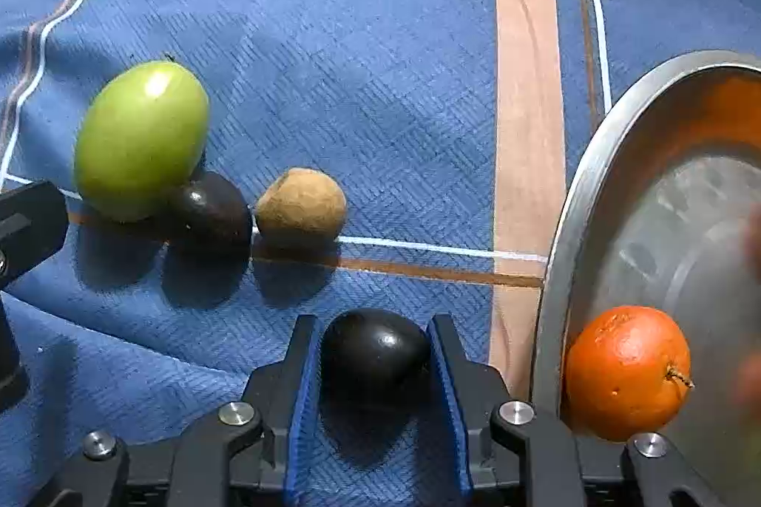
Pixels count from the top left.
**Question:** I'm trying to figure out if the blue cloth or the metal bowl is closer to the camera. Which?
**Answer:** metal bowl

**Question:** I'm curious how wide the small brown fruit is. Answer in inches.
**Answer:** 1.0

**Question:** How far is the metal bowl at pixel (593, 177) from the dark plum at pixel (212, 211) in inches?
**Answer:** 4.1

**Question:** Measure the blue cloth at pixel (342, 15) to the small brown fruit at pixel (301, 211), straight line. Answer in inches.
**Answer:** 3.3

